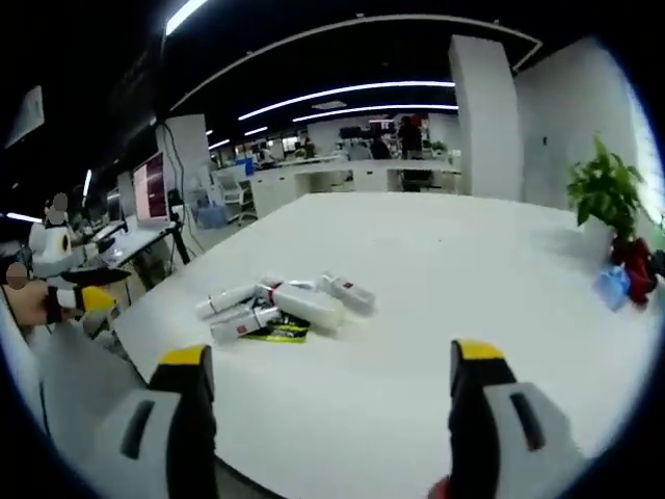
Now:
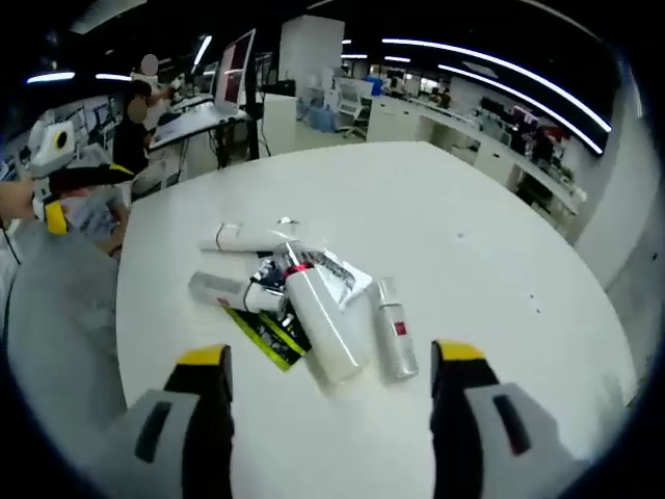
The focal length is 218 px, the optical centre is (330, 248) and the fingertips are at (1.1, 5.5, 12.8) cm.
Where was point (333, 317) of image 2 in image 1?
[310, 299]
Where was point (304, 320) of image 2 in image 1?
[296, 311]
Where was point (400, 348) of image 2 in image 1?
[353, 293]
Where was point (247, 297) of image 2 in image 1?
[257, 315]
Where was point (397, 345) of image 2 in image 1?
[351, 293]
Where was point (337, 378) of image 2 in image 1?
[336, 327]
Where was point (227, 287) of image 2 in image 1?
[241, 317]
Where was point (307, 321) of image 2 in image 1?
[297, 311]
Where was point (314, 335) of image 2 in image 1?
[306, 315]
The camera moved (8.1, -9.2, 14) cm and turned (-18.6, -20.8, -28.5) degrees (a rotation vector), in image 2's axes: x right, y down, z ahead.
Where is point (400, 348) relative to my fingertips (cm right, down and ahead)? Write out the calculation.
In image 1: (353, 293)
Lens distortion: too large to triangulate
Depth by eye ≈ 18.8 cm
Right of the camera ≈ 6.8 cm
Down from the camera ≈ 9.8 cm
From the fingertips = (right, down, depth) − fingertips = (6.8, 9.8, 18.8) − (1.1, 5.5, 12.8) = (5.7, 4.3, 6.0) cm
If I closed now, would that point be between the fingertips? no
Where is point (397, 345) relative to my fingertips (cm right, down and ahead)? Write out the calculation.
In image 1: (351, 293)
Lens distortion: too large to triangulate
Depth by eye ≈ 19.1 cm
Right of the camera ≈ 6.5 cm
Down from the camera ≈ 9.5 cm
From the fingertips = (right, down, depth) − fingertips = (6.5, 9.5, 19.1) − (1.1, 5.5, 12.8) = (5.4, 4.0, 6.3) cm
If I closed now, would that point be between the fingertips? no
